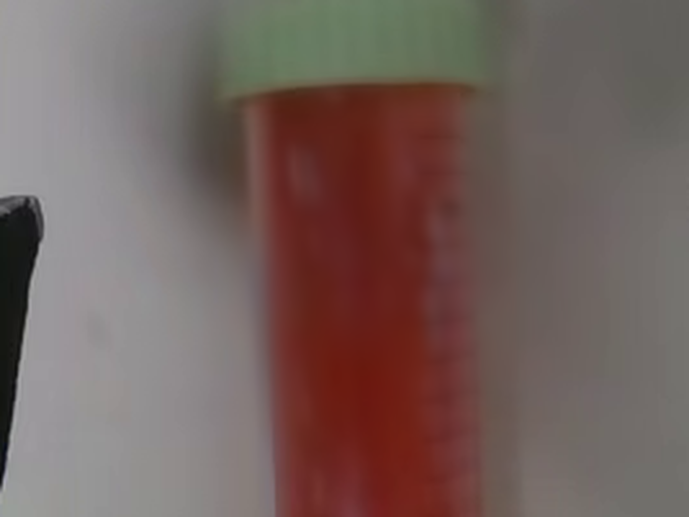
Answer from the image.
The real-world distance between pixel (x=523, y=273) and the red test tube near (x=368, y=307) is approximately 2.3 cm.
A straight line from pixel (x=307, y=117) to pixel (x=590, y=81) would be 3.7 cm long.
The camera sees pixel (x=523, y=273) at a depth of 13.0 cm.
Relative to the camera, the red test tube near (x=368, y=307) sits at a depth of 11.8 cm.
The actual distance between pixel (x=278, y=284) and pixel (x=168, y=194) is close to 2.2 cm.
